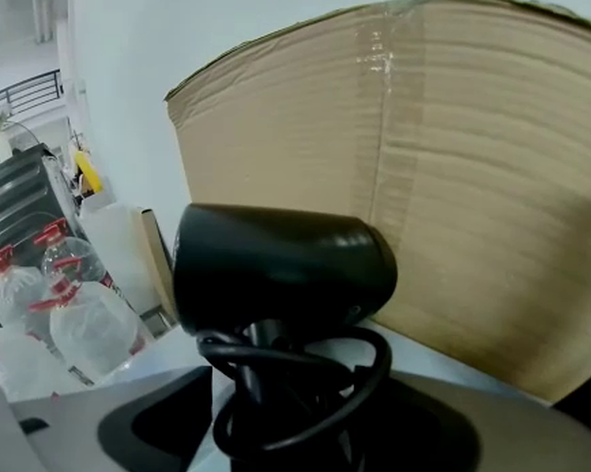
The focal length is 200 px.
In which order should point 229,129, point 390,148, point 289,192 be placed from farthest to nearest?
point 229,129 > point 289,192 > point 390,148

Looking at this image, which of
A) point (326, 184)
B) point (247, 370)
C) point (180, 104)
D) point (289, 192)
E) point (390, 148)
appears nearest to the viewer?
point (247, 370)

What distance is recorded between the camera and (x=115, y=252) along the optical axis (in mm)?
640

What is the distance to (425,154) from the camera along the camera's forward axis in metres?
0.097

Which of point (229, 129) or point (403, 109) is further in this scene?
point (229, 129)

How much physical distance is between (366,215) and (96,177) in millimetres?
1850

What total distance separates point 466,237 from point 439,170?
3.8 cm

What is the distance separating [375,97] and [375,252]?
0.290ft

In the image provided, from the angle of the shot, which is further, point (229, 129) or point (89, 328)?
point (89, 328)

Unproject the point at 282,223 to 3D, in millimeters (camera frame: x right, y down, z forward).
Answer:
(-7, -7, 110)

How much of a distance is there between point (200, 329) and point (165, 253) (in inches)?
25.65

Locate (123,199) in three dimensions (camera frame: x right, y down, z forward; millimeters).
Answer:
(-844, -211, 828)

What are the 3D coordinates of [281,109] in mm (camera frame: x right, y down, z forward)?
(-9, -95, 144)

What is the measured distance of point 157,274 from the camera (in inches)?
24.93

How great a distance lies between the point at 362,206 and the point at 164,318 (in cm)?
101.7

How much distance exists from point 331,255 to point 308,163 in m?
0.072

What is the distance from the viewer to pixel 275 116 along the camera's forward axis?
15.0cm

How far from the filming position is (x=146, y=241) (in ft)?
1.911

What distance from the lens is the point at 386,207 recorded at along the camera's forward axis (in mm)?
121

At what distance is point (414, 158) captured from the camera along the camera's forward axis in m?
0.102

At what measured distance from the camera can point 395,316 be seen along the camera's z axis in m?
0.137

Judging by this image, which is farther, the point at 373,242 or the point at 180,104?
the point at 180,104

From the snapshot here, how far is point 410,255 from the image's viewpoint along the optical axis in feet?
0.390
